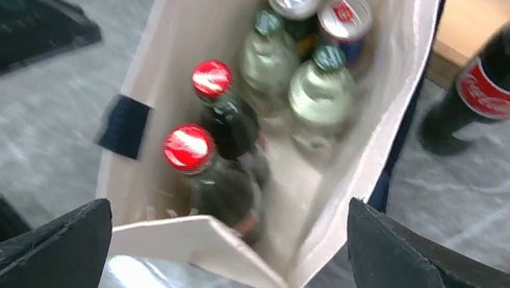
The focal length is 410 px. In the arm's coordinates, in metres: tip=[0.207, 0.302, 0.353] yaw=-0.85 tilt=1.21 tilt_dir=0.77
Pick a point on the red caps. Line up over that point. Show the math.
Red caps: pixel (189, 147)
Spot straight below the gripper: (251, 241)
Error right in the image: about -0.029 m
Error up in the image: about 0.046 m
Image right, in the arm's axes = (cos(yaw), sin(yaw)) = (cos(-0.85), sin(-0.85)) = (0.660, -0.751)
Image up, in the arm's axes = (-sin(yaw), cos(yaw)) = (0.751, 0.660)
Move = error right * image right + error up * image up = -0.029 * (0.660, -0.751) + 0.046 * (0.751, 0.660) = (0.015, 0.052) m
Target = tip + move = (0.207, 0.302) + (0.015, 0.052) = (0.222, 0.354) m
Distance to move = sqrt(0.015^2 + 0.052^2) = 0.054 m
Already lined up (within 0.02 m)? 0.054 >= 0.02, so no
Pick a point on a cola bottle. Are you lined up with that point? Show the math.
Cola bottle: pixel (484, 89)
Spot straight below the gripper: (251, 241)
Error right in the image: about 0.189 m
Error up in the image: about 0.140 m
Image right, in the arm's axes = (cos(yaw), sin(yaw)) = (cos(-0.85), sin(-0.85)) = (0.660, -0.751)
Image up, in the arm's axes = (-sin(yaw), cos(yaw)) = (0.751, 0.660)
Move = error right * image right + error up * image up = 0.189 * (0.660, -0.751) + 0.140 * (0.751, 0.660) = (0.230, -0.050) m
Target = tip + move = (0.207, 0.302) + (0.230, -0.050) = (0.437, 0.252) m
Distance to move = sqrt(0.230^2 + (-0.050)^2) = 0.235 m
Lined up (within 0.02 m)? 0.235 >= 0.02, so no
